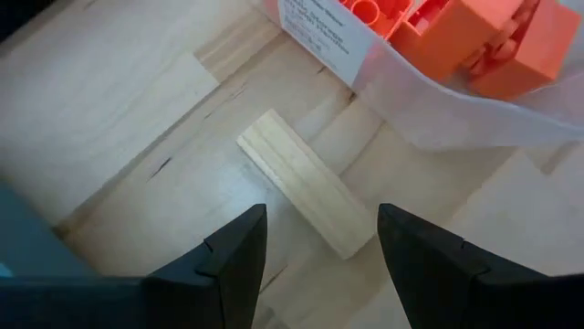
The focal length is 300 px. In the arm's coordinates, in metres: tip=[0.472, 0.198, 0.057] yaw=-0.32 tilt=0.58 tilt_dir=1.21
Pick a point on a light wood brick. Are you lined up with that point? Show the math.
Light wood brick: at (308, 194)
Going straight down, the gripper lands at: (315, 222)
Error right in the picture: about -0.003 m
Error up in the picture: about 0.013 m
Picture right, in the arm's axes = (cos(yaw), sin(yaw)) = (cos(-0.32), sin(-0.32)) = (0.949, -0.315)
Picture up, in the arm's axes = (-sin(yaw), cos(yaw)) = (0.315, 0.949)
Move = error right * picture right + error up * picture up = -0.003 * (0.949, -0.315) + 0.013 * (0.315, 0.949) = (0.001, 0.013) m
Target = tip + move = (0.472, 0.198) + (0.001, 0.013) = (0.473, 0.211) m
Distance to move = sqrt(0.001^2 + 0.013^2) = 0.013 m
Lined up (within 0.02 m)? 0.013 < 0.02, so yes
